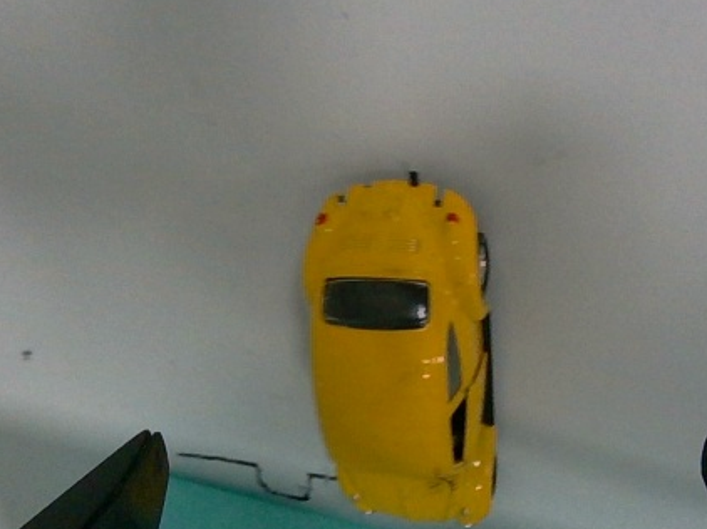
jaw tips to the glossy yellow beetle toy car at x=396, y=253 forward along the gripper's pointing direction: 6 cm.
